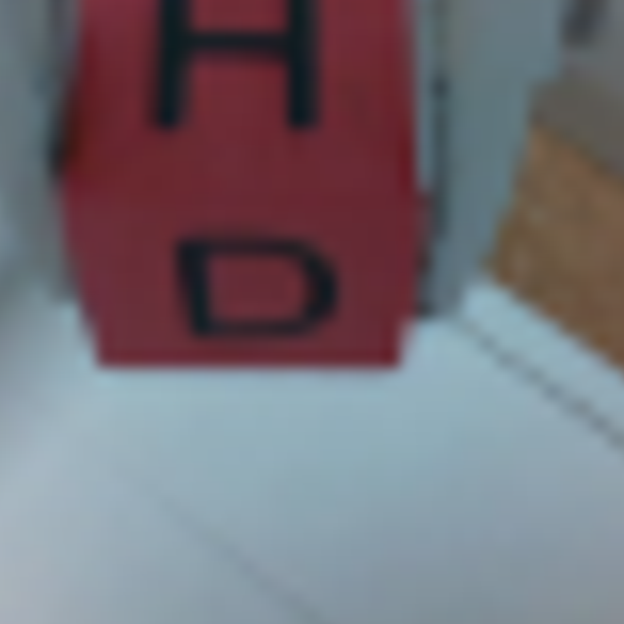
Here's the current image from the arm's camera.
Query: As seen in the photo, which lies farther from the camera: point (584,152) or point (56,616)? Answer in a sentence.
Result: I think point (584,152).
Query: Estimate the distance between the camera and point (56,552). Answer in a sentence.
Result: The camera is 34.8 cm from point (56,552).
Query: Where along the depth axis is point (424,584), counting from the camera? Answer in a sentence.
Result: It's about 34.8 cm away.
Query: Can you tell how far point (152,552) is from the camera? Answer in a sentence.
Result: That's 34.9 cm.
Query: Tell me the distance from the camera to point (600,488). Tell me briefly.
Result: Somewhere near 35.9 cm.
